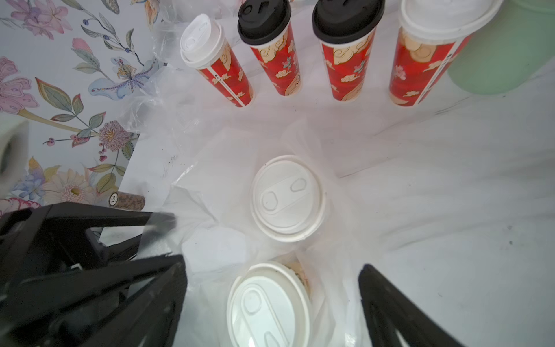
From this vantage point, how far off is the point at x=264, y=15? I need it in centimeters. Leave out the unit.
28.5

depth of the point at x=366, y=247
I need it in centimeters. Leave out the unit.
32.0

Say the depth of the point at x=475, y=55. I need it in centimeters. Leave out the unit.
28.7

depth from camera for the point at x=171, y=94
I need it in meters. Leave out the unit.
0.603

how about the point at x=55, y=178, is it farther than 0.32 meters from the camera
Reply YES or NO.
YES.

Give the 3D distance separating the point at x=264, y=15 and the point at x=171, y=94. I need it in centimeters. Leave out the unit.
43.8

